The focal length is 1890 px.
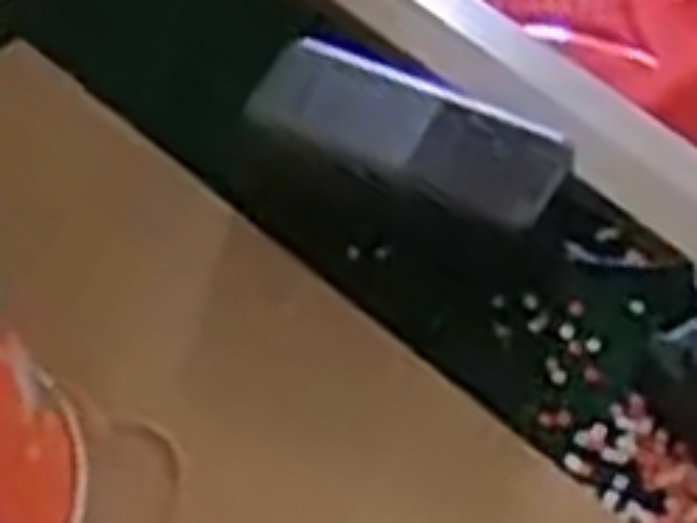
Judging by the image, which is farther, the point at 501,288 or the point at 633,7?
the point at 633,7

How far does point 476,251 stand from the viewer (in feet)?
2.48

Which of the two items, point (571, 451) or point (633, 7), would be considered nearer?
point (571, 451)

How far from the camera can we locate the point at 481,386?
2.468ft

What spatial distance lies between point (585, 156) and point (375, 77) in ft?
0.31

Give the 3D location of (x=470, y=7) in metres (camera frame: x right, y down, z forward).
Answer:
(0.056, -0.116, 0.865)

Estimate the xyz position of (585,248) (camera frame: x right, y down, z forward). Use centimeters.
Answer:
(9.6, -0.5, 75.9)

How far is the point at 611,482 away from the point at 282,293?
5.82 inches

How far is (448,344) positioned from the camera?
75.7cm

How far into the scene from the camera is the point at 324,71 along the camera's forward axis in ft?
2.58

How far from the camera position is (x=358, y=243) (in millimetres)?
771

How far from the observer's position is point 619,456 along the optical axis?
717 millimetres

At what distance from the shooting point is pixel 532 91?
32.77 inches

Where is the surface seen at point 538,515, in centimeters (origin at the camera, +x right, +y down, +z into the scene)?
(7.1, 9.6, 70.6)

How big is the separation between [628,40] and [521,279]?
368mm

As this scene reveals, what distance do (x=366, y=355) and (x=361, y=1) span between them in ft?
0.65

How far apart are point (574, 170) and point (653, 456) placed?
5.26 inches

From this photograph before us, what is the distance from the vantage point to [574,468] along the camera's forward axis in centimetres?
72.0

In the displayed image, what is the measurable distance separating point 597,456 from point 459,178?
126mm

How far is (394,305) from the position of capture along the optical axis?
766 millimetres
